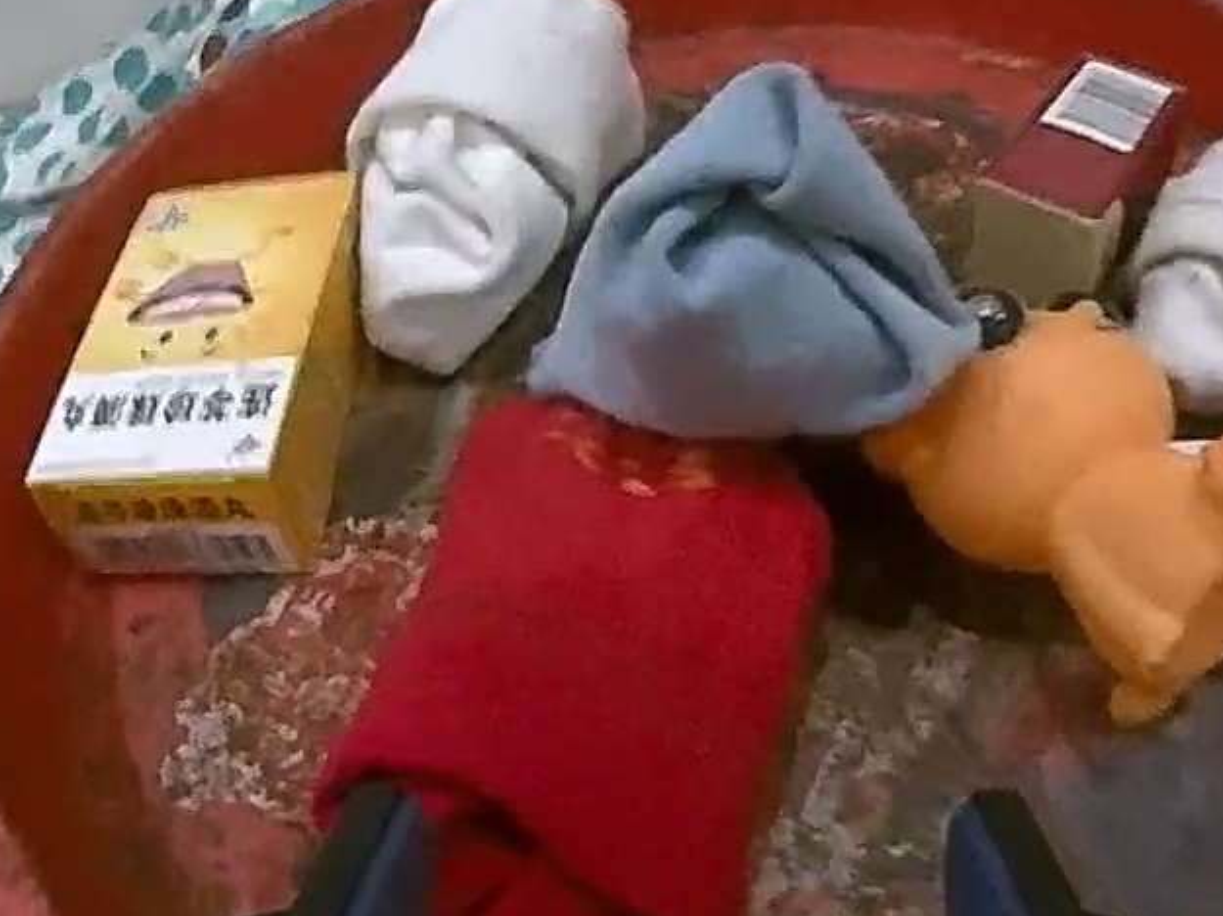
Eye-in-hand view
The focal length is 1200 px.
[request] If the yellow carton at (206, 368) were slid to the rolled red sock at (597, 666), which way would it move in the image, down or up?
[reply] down
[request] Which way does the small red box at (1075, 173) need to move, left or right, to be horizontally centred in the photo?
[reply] left
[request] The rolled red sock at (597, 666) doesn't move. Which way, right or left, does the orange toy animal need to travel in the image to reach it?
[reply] left
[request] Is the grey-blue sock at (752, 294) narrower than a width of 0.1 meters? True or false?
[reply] true
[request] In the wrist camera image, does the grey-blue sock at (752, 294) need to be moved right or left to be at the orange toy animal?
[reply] right
